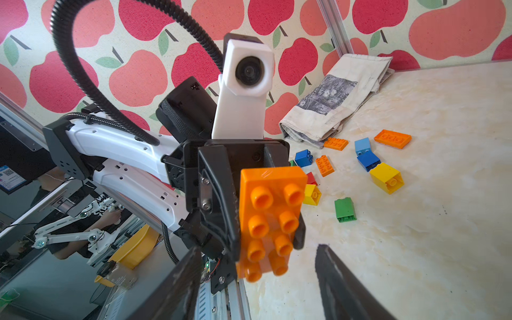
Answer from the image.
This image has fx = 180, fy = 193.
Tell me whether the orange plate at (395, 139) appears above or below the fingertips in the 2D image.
above
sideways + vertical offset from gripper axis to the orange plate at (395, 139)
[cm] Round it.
right 30 cm, down 6 cm
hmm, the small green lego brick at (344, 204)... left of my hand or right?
right
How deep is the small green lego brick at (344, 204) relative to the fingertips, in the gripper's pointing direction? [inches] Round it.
around 8 in
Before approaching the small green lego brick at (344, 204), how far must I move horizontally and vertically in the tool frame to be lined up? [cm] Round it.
right 17 cm, down 15 cm
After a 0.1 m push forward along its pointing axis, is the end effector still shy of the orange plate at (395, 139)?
yep
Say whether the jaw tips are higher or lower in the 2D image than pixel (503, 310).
higher
